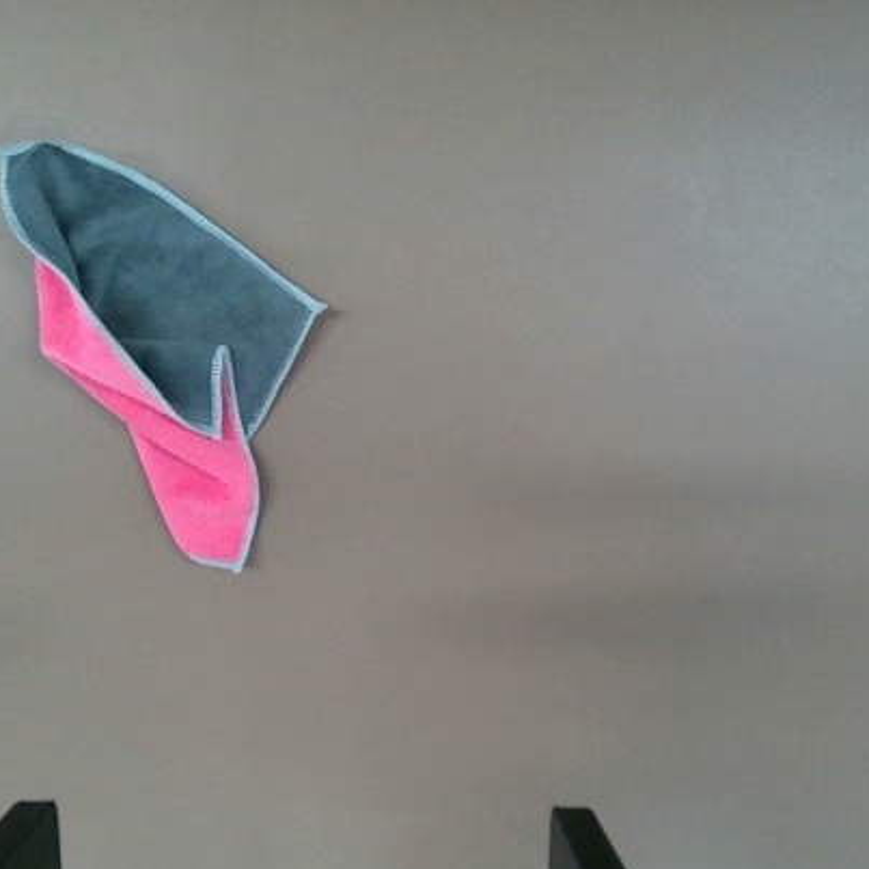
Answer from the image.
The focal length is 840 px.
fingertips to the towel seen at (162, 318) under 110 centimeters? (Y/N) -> Y
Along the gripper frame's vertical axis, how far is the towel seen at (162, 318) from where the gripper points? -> up by 14.6 centimeters
